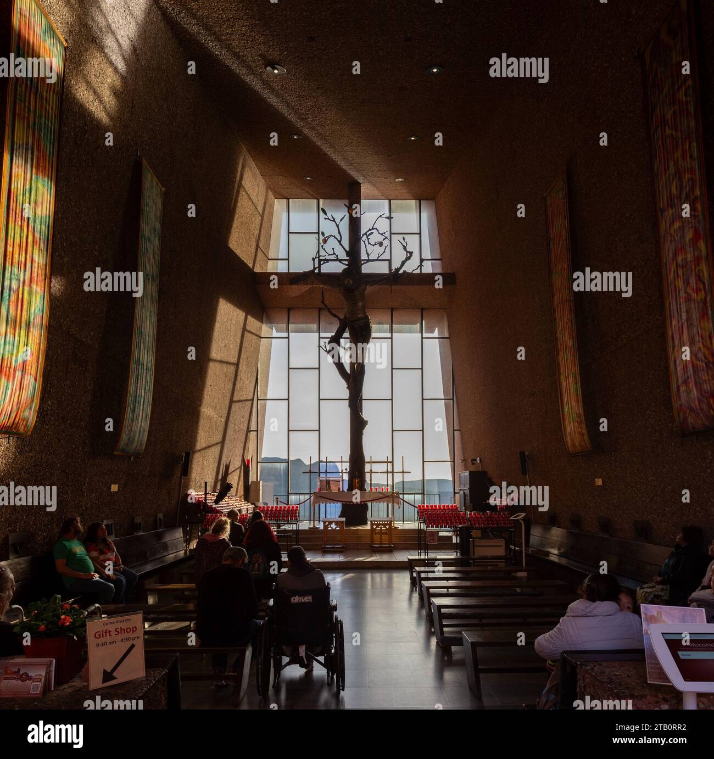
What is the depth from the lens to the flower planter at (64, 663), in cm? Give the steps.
Edge pixels: (25, 656), (85, 656)
Real size across the line of sight ≈ 23.5 cm
Apparent size = 85 - 25 = 60 px
Focal length ≈ 630 px
Distance = focal length * real size / apparent size = 630 * 23.5 / 60 = 246.8 cm
